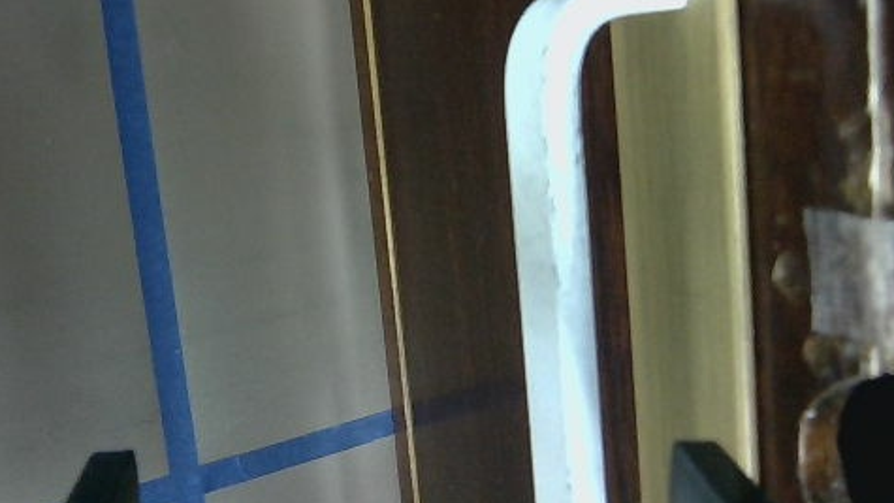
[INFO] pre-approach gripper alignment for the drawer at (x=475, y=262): 1.1 inches to the right, 0.6 inches up
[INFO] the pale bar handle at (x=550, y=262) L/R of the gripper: Right
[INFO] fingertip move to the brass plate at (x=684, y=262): 2.1 inches to the right, 1.5 inches up, 0.2 inches forward
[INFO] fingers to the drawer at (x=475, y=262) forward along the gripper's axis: 3.6 inches
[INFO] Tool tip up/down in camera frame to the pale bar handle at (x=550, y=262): Up
